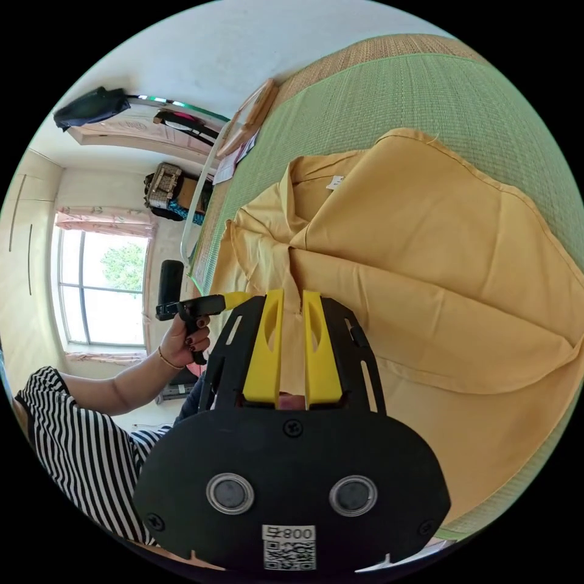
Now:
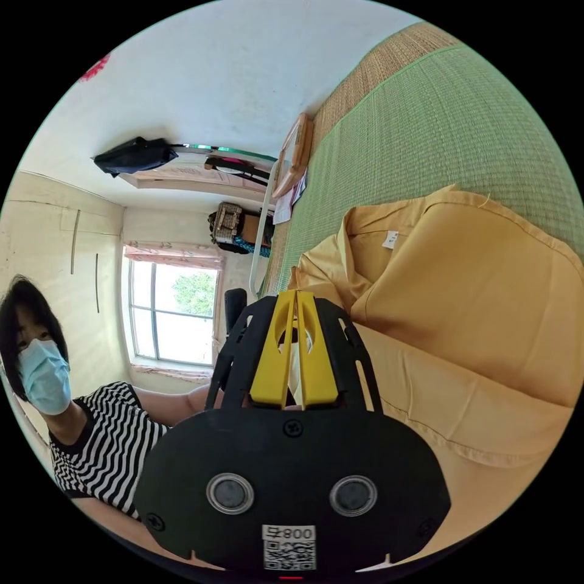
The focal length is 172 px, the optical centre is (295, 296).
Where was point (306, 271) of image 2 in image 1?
[242, 225]
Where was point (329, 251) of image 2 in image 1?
[269, 200]
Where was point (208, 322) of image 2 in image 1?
[137, 298]
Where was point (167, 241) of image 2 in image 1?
[99, 206]
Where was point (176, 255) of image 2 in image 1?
[106, 222]
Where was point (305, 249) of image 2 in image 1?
[244, 203]
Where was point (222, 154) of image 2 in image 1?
[175, 109]
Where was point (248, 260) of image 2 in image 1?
[181, 226]
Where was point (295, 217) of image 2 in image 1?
[238, 174]
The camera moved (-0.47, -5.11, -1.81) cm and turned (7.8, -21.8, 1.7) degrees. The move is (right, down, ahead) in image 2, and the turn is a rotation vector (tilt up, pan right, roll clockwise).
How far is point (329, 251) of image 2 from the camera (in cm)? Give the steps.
Match in image 1: (269, 200)
Lens distortion: too large to triangulate
Estimated depth ≈ 34.2 cm
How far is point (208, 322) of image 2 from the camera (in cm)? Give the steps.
Match in image 1: (137, 298)
Lens distortion: too large to triangulate
Estimated depth ≈ 303.0 cm
